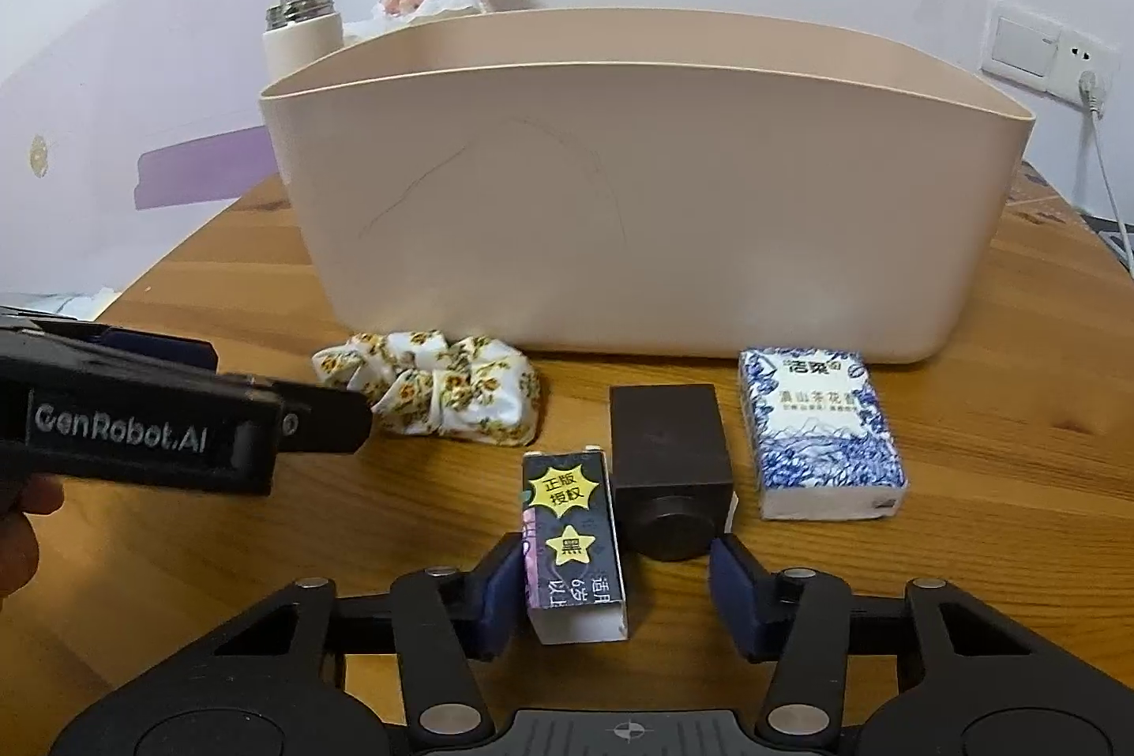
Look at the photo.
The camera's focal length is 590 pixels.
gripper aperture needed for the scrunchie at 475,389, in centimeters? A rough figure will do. Somewhere near 4 cm.
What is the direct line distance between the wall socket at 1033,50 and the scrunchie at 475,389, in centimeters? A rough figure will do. Roughly 67 cm in a straight line.
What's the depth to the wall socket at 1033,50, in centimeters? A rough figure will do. 44 cm or so.
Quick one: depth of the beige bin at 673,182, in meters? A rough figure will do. 0.17 m, roughly.
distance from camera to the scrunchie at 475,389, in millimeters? 197 mm or so.
